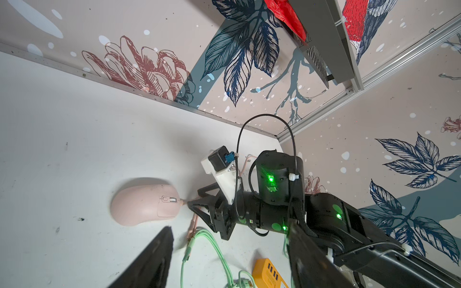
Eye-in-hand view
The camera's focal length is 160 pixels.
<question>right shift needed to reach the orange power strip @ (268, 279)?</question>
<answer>Yep</answer>
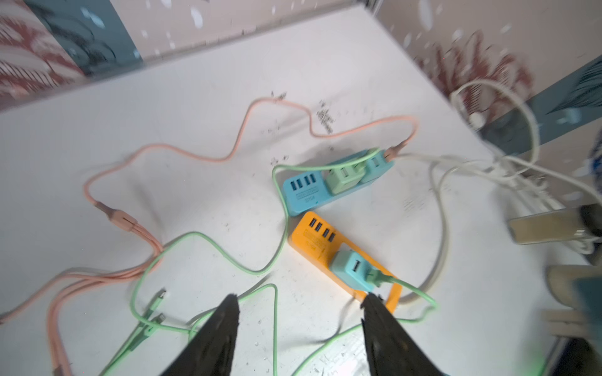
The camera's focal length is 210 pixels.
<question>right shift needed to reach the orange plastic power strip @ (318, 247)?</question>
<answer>Yep</answer>
